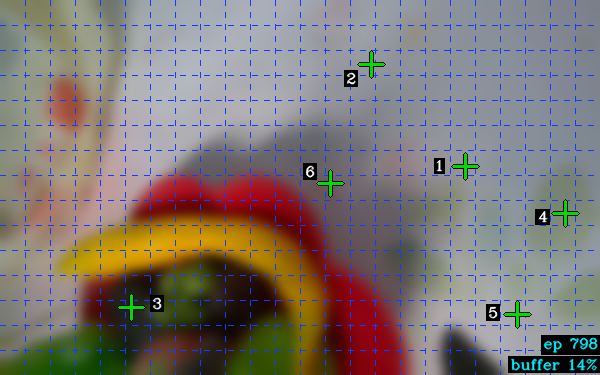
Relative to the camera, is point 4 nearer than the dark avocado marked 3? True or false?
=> True
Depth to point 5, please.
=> I'd say 13.5 centimetres.
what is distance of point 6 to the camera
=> Estimated at 19.2 centimetres.
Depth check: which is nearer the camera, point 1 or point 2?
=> Going with point 1.
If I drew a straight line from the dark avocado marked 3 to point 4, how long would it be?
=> Close to 28.5 centimetres.
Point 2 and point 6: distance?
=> Roughly 8.8 centimetres in a straight line.
